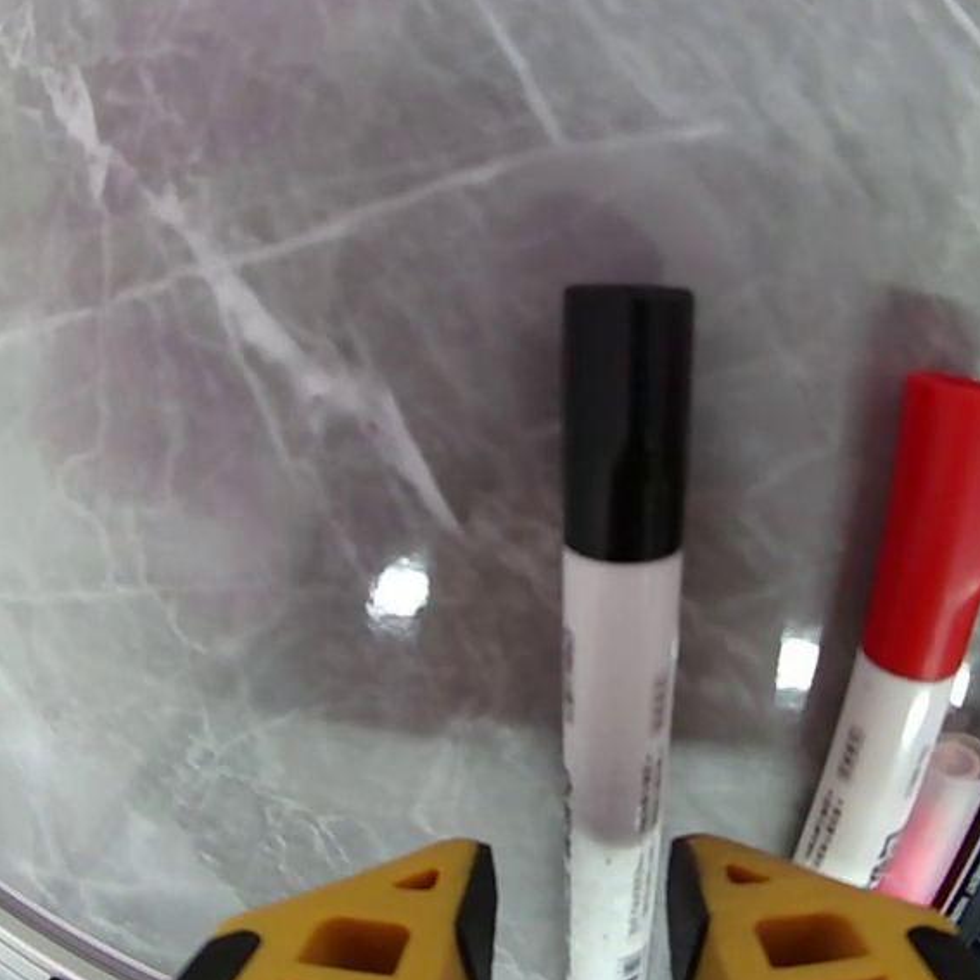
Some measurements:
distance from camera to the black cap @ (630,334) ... 3 in
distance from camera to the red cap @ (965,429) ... 3 in
